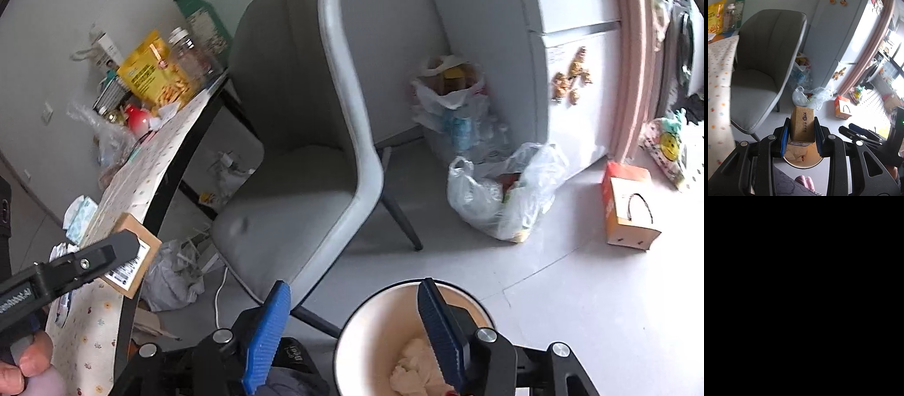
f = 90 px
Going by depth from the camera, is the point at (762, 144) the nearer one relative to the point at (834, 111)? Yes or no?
yes

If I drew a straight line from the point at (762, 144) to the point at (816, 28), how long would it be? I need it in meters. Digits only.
1.047

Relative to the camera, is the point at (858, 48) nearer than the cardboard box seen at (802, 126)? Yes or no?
no

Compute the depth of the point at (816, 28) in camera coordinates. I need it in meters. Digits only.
0.762

